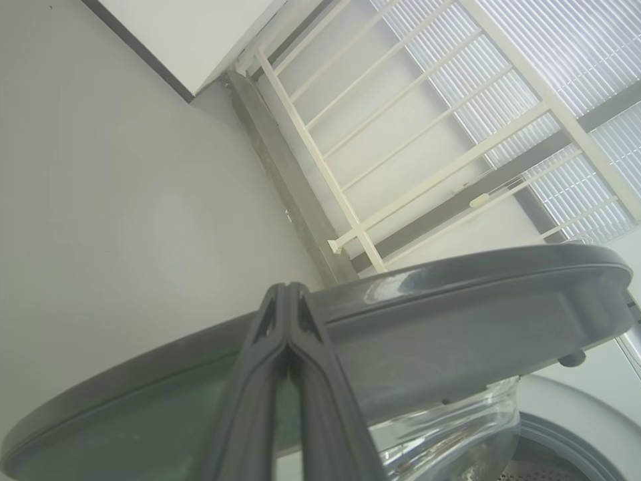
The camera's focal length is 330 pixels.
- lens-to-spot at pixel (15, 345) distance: 19 inches
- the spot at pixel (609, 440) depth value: 15 inches
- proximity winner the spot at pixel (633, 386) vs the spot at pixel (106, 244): the spot at pixel (633, 386)
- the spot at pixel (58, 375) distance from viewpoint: 20 inches
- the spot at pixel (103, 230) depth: 29 inches
